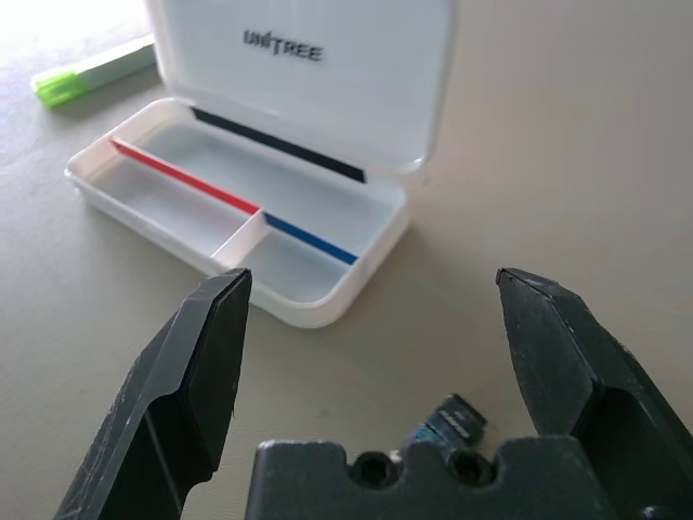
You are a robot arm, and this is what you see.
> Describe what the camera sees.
An open white case with the word UNITREE on its lid sits on a pale tabletop, its compartments empty and marked by red, blue and black strips. A pen or marker with a bright green end lies behind it, and a small dark object is partly hidden near the bottom. Black gripper jaws reach in from the lower edge.
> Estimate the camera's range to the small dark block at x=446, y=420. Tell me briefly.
The small dark block at x=446, y=420 sits 141 millimeters from the camera.
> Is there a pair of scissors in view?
No, there isn't.
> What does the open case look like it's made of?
White, slightly translucent plastic.
